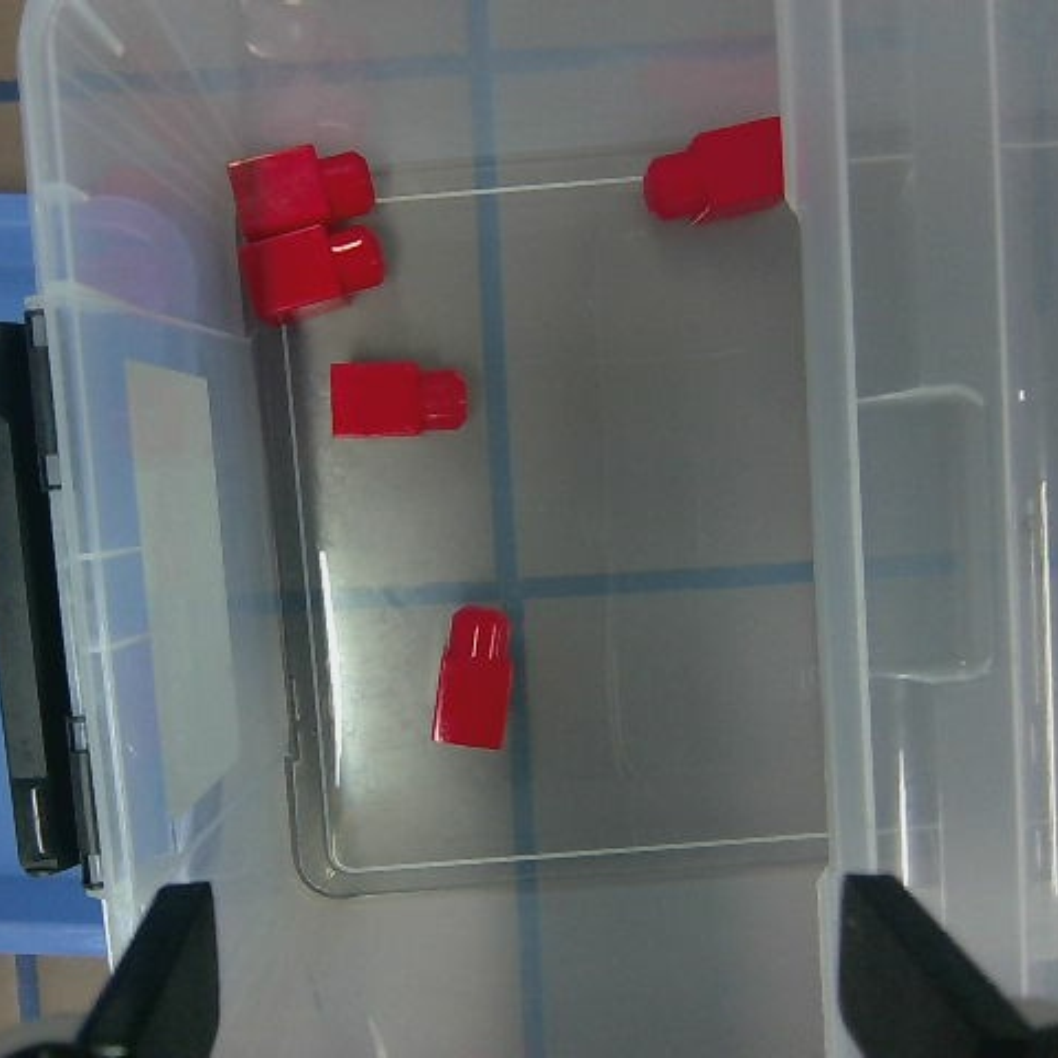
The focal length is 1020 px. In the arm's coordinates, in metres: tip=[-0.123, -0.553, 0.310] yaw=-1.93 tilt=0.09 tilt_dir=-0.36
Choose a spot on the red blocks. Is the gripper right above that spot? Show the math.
Red blocks: at (472, 675)
Going straight down, the gripper lands at: (477, 651)
Error right in the image: about -0.002 m
Error up in the image: about -0.011 m
Image right, in the arm's axes = (cos(yaw), sin(yaw)) = (cos(-1.93), sin(-1.93)) = (-0.352, -0.936)
Image up, in the arm's axes = (-sin(yaw), cos(yaw)) = (0.936, -0.352)
Move = error right * image right + error up * image up = -0.002 * (-0.352, -0.936) + (-0.011) * (0.936, -0.352) = (-0.010, 0.006) m
Target = tip + move = (-0.123, -0.553) + (-0.010, 0.006) = (-0.133, -0.547) m
Distance to move = sqrt((-0.010)^2 + 0.006^2) = 0.012 m
Lined up (within 0.02 m)? 0.012 < 0.02, so yes
